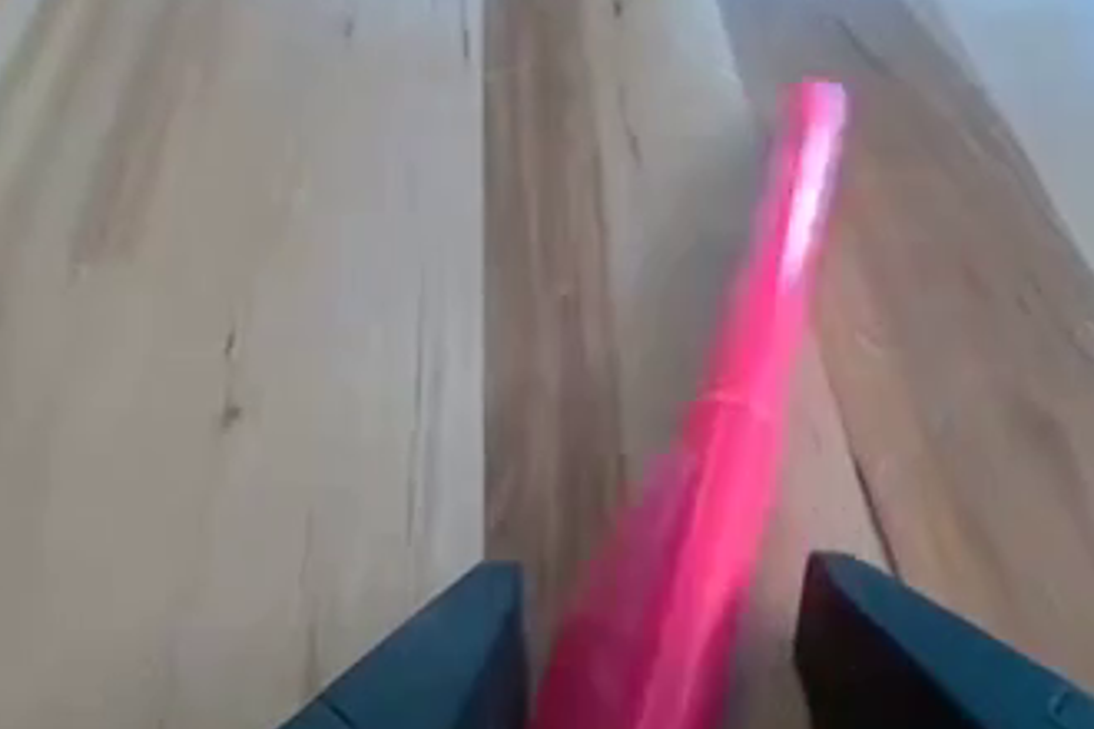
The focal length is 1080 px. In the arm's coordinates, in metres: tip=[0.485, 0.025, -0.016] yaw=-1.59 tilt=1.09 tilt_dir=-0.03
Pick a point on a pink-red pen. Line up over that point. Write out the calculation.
Pink-red pen: pixel (711, 495)
Spot straight below the gripper: (663, 605)
Gap right in the picture ≈ 0.003 m
Gap up in the picture ≈ 0.000 m
Picture right, in the arm's axes = (cos(yaw), sin(yaw)) = (cos(-1.59), sin(-1.59)) = (-0.019, -1.000)
Picture up, in the arm's axes = (-sin(yaw), cos(yaw)) = (1.000, -0.019)
Move = gap right × picture right + gap up × picture up = 0.003 × (-0.019, -1.000) + 0.000 × (1.000, -0.019) = (0.000, -0.003) m
Target = tip + move = (0.485, 0.025) + (0.000, -0.003) = (0.485, 0.022) m
Length of the move = √(0.000² + (-0.003)²) = 0.003 m
Lined up to begin with (within 0.02 m)? 0.003 < 0.02, so yes
